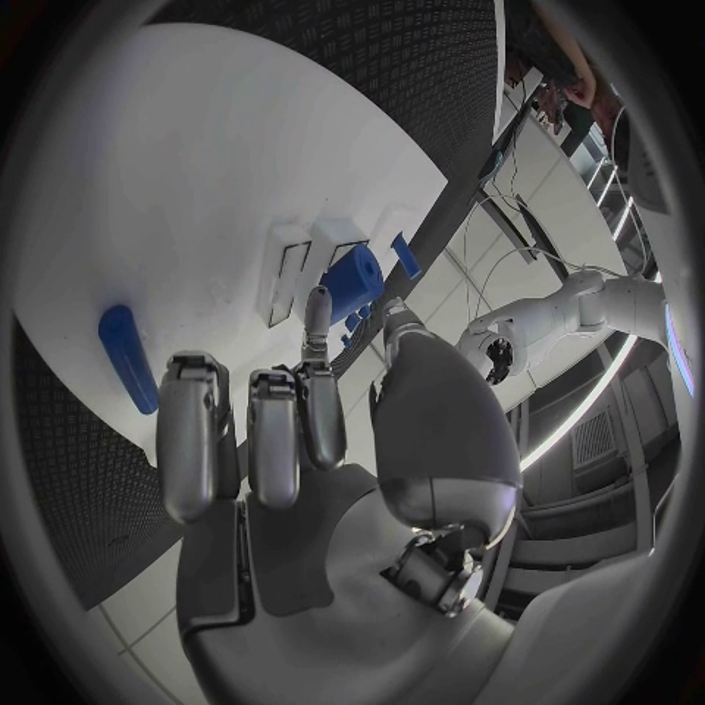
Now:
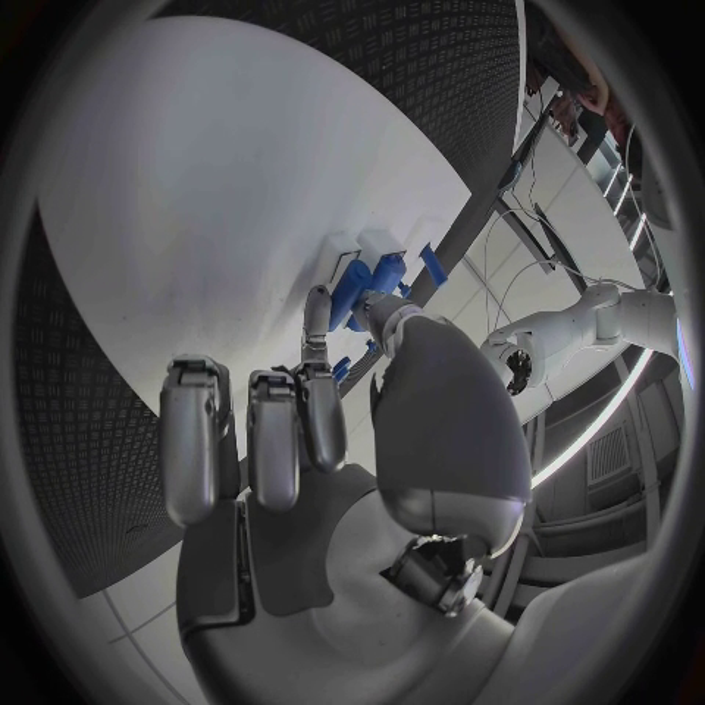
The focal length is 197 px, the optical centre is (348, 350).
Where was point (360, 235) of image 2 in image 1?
[314, 225]
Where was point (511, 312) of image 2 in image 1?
[492, 300]
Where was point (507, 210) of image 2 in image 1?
[485, 198]
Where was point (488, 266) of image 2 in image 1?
[468, 256]
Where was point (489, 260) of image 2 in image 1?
[470, 250]
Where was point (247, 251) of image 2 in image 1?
[180, 254]
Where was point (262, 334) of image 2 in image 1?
[213, 338]
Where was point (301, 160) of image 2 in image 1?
[228, 149]
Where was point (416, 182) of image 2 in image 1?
[378, 166]
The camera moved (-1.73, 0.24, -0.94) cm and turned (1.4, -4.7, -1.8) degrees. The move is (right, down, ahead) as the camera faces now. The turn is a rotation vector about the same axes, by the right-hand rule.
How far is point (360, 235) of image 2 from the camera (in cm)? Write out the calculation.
Match in image 1: (314, 225)
Lens distortion: too large to triangulate
Estimated depth ~ 12.0 cm
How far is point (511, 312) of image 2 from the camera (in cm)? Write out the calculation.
Match in image 1: (492, 300)
Lens distortion: too large to triangulate
Estimated depth ~ 112.6 cm
